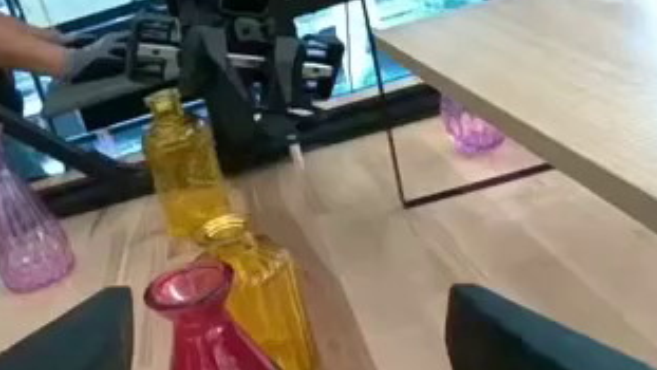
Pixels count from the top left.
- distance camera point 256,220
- 61.7 centimetres
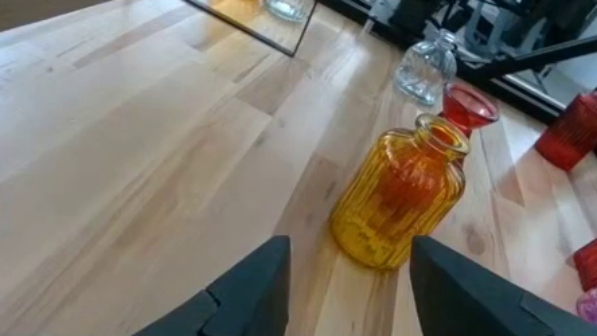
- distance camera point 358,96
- 47.8 centimetres
